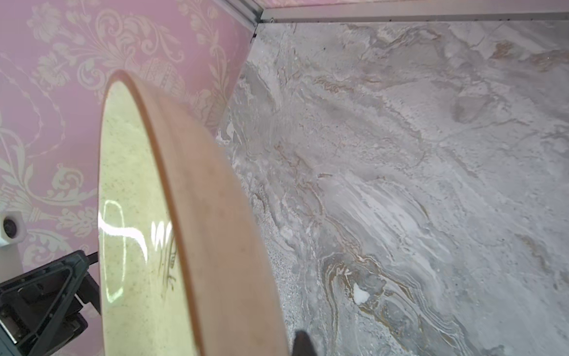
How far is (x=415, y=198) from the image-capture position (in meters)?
0.368

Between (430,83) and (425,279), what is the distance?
0.204m

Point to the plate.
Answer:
[121,233]

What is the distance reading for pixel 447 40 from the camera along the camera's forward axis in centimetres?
38.6

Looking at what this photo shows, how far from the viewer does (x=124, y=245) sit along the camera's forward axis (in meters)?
0.180

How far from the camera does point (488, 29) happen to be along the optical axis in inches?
14.24

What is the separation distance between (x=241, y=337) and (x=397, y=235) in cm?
33.3

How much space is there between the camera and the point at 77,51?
19.57 inches

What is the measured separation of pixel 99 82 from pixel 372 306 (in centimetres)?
52.3

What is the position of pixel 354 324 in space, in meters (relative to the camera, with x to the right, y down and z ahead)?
(0.077, 0.152, 0.378)

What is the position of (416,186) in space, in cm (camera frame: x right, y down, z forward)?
(14.4, 0.8, 37.1)

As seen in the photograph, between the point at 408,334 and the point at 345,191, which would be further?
the point at 345,191

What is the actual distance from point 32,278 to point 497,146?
0.437 metres

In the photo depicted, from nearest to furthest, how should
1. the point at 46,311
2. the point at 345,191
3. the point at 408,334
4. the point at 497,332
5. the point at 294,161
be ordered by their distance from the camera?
1. the point at 46,311
2. the point at 497,332
3. the point at 408,334
4. the point at 345,191
5. the point at 294,161

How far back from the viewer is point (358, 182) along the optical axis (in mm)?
416

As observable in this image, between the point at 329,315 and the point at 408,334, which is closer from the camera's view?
the point at 408,334

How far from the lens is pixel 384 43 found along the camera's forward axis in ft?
1.444

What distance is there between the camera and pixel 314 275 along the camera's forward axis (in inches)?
16.74
